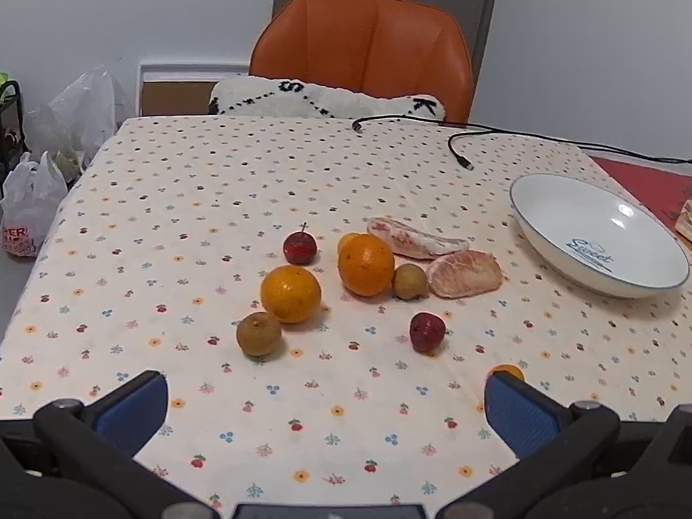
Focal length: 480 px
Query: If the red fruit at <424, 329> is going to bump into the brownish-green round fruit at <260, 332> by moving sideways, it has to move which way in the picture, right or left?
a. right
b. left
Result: b
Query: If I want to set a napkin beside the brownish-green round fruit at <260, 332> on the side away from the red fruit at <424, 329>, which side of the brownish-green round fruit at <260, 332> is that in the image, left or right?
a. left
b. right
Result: a
